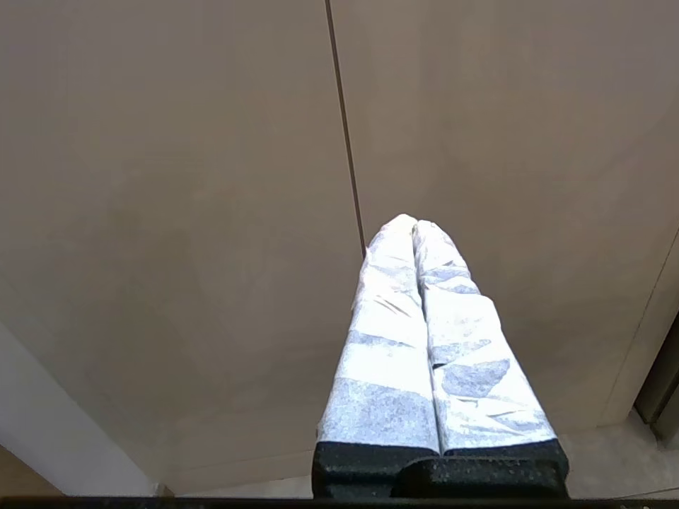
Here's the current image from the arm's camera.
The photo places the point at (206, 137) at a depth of 52 centimeters.
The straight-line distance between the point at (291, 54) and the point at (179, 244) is 28 centimeters.
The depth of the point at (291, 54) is 47 centimeters.
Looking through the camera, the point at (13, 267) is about 61 centimeters away.
